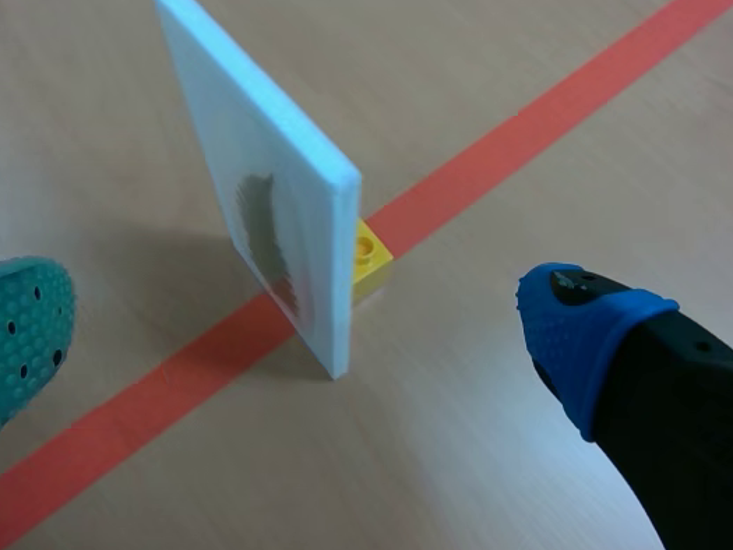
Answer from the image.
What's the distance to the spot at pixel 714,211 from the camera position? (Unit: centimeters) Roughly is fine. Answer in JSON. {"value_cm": 22}
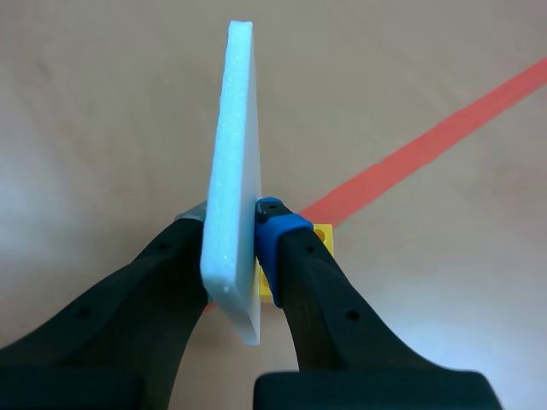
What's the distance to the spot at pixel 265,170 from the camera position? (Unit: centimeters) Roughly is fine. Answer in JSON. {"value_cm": 23}
